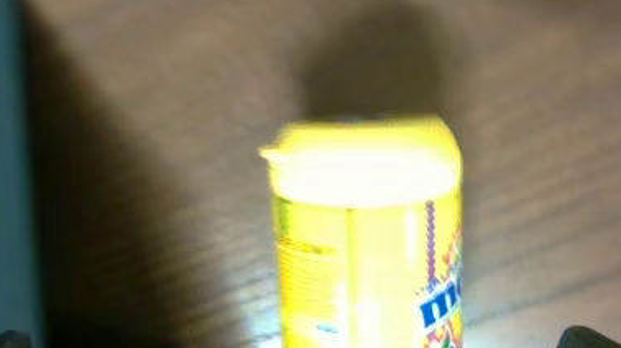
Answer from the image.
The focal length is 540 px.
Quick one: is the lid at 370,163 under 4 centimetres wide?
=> Yes
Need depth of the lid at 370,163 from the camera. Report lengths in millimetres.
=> Roughly 139 millimetres
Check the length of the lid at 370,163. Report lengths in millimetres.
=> Roughly 54 millimetres
